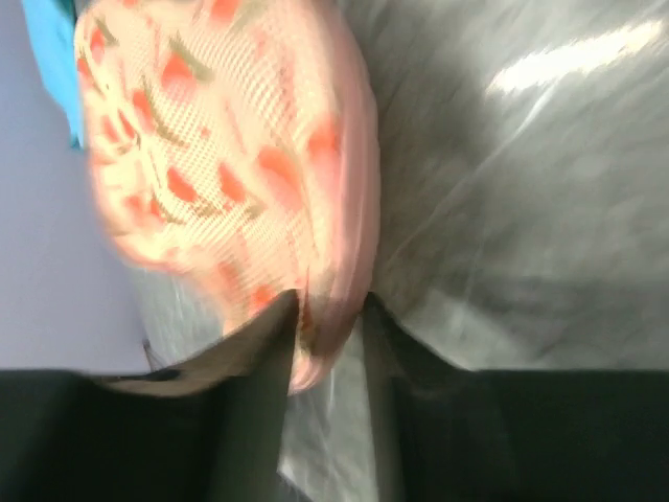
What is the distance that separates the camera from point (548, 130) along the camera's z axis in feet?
0.35

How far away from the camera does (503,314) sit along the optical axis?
0.439ft

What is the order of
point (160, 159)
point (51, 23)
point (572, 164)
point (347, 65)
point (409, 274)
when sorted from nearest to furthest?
point (572, 164)
point (347, 65)
point (409, 274)
point (160, 159)
point (51, 23)

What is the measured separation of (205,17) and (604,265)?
15.6cm

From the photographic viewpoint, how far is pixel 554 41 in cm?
9.9

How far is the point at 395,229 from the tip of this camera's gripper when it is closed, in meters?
0.04

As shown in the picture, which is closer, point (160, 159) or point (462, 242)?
point (462, 242)

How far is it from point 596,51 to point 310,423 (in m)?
0.26

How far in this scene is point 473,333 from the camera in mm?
146

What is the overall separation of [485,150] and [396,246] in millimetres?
55

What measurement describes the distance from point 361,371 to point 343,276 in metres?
0.09

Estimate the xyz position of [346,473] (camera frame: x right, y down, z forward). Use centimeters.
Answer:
(0.2, 14.5, 26.4)

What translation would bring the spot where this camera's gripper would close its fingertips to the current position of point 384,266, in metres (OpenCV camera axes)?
(0.023, -0.011, 0.023)

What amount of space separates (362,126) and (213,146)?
0.248 feet

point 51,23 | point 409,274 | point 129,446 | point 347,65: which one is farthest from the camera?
point 51,23

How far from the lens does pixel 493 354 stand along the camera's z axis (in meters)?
0.14

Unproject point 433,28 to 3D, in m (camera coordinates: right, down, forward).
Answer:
(0.027, -0.066, 0.122)

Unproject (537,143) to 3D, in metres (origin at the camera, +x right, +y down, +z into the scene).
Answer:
(0.052, -0.028, 0.109)

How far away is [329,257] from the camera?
0.447ft

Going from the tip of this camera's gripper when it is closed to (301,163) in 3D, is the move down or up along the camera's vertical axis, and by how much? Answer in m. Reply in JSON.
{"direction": "up", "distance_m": 0.048}

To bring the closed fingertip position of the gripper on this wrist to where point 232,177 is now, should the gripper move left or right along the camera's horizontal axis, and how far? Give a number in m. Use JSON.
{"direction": "left", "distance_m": 0.042}

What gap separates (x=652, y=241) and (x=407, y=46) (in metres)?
0.09

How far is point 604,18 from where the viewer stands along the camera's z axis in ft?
0.29

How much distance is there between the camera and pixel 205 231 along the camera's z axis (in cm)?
20.7

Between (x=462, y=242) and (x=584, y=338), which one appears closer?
(x=584, y=338)

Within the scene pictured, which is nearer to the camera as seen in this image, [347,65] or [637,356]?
[637,356]

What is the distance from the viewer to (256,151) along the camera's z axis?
15.8 cm
